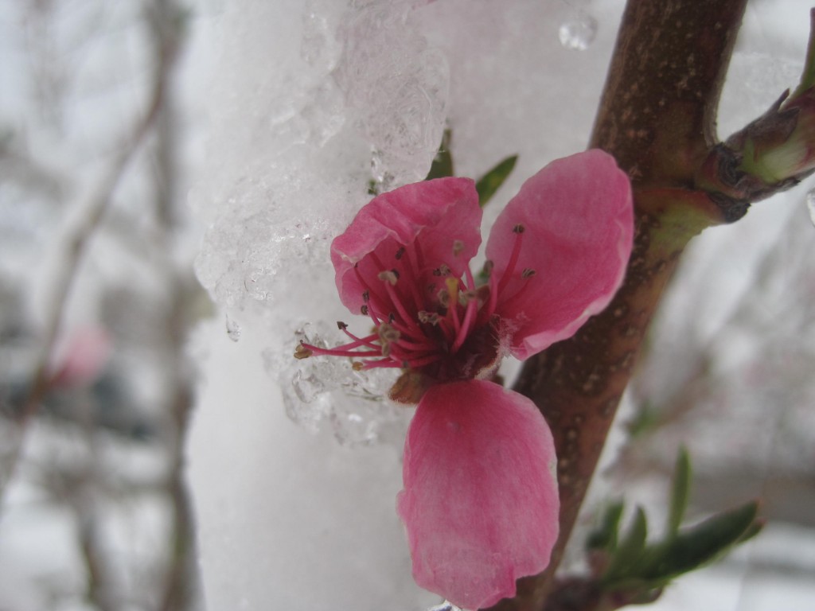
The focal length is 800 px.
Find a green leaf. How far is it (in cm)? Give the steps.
Location: (699, 543)
Edge pixels: (637, 576), (756, 512)
Size in pixels = √((756 - 637)² + (576 - 512)²) = 135 px
True size ≈ 1.2 cm
Distance from the camera = focal length × true size / size in pixels = 800 × 1.2 / 135 = 7.1 cm
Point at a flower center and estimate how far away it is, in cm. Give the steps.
Location: (428, 314)
Edge pixels: (298, 347), (534, 274)
Size in pixels = √((534 - 298)² + (347 - 274)²) = 247 px
True size ≈ 1.9 cm
Distance from the camera = focal length × true size / size in pixels = 800 × 1.9 / 247 = 6.2 cm
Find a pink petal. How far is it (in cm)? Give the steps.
Location: (563, 247)
Edge pixels: (522, 357), (599, 151)
Size in pixels = √((599 - 522)² + (357 - 151)²) = 220 px
True size ≈ 1.5 cm
Distance from the camera = focal length × true size / size in pixels = 800 × 1.5 / 220 = 5.5 cm
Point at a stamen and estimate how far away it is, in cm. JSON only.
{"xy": [508, 268], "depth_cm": 5.9}
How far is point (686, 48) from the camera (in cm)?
5.8
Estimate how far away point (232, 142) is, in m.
0.072
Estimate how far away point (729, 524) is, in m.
0.071
